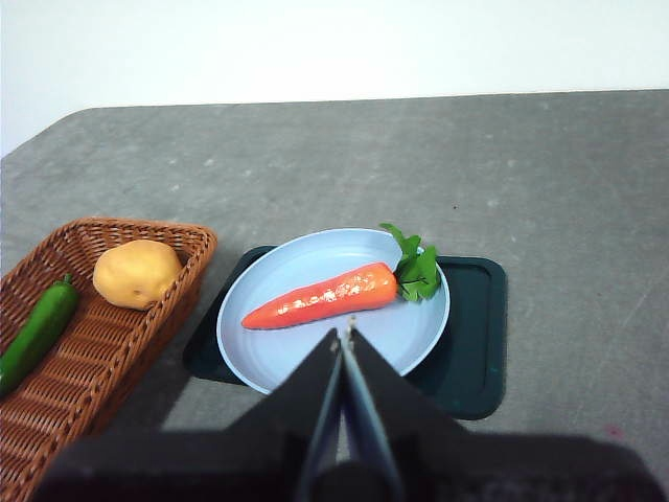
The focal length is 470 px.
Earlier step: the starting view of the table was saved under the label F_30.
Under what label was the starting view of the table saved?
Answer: F_30
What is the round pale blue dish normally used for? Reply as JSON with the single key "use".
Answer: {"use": "serving or holding food"}
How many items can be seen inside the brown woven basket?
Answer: Two items
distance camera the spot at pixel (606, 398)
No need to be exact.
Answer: The spot at pixel (606, 398) sits about 13 inches away.
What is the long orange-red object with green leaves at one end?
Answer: It is a carrot.
